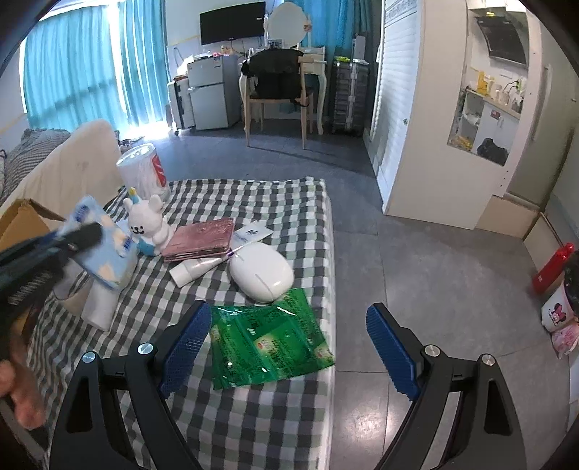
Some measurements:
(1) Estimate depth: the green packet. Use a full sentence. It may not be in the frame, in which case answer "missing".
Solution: The camera is separated from the green packet by 14.8 centimetres.
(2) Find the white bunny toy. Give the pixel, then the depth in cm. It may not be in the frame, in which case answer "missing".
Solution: (146, 223), 19.6 centimetres
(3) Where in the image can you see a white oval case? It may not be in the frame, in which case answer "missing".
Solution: (262, 271)
